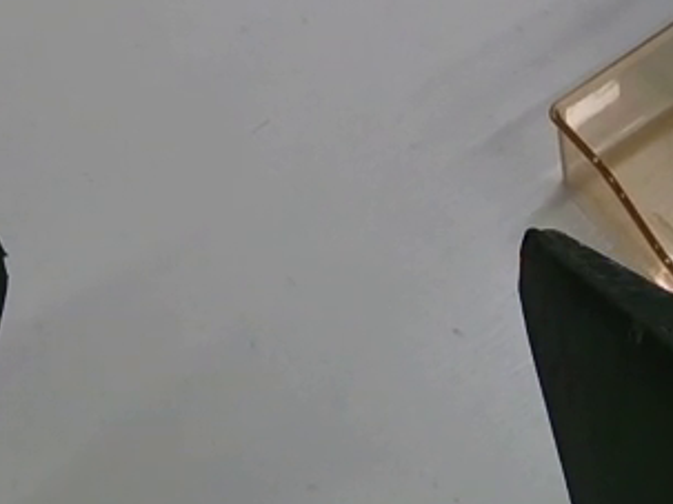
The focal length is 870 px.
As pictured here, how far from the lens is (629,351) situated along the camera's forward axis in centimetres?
10.6

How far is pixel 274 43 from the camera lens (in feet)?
1.519

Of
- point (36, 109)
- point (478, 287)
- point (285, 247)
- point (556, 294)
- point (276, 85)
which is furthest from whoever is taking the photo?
point (36, 109)

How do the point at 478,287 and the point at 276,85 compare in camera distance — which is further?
the point at 276,85

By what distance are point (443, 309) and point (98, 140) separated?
0.694ft

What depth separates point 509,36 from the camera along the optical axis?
1.413 ft

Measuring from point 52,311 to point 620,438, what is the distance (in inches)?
14.64

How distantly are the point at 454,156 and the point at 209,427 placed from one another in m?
0.168

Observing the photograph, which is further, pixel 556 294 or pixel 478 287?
pixel 478 287

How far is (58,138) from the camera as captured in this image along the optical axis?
475 mm

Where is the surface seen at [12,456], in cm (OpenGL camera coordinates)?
(-15.3, -9.6, -41.3)

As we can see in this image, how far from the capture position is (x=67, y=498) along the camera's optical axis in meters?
0.400

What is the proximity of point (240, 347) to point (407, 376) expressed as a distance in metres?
0.078

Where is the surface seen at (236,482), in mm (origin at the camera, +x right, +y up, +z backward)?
(-44, -98, -384)

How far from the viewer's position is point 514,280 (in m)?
0.388

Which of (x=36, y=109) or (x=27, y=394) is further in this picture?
(x=36, y=109)

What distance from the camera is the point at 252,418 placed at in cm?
39.3

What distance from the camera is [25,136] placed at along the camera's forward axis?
0.481m

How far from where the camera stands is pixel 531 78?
420mm

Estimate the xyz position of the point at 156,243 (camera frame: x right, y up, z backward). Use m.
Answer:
(-0.091, 0.005, -0.436)

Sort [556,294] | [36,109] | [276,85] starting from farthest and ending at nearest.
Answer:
[36,109] → [276,85] → [556,294]

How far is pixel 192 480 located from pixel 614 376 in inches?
12.06

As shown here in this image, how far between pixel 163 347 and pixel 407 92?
173mm
